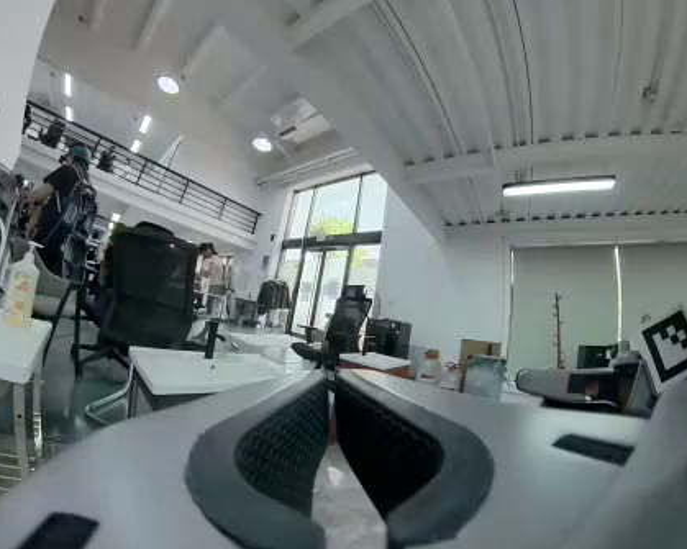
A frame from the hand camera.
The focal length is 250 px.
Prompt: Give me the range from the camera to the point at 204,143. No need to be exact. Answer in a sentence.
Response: In camera coordinates, the point at 204,143 has a depth of 5.7 m.

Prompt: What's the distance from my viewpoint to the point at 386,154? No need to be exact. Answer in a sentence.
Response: The distance between the lens and the point at 386,154 is 2.3 m.

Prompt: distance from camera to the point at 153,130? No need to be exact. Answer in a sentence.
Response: From the lens, the point at 153,130 is about 4.7 m away.

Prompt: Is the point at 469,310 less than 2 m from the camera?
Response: no

